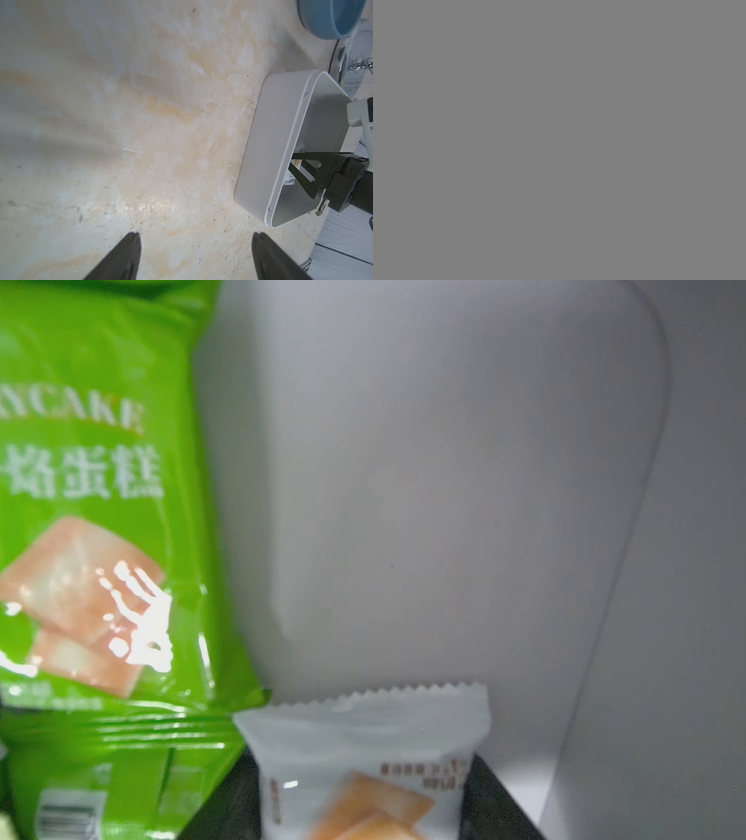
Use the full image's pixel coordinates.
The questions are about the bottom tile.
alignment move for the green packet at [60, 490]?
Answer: left: 5.4 cm; up: 6.7 cm
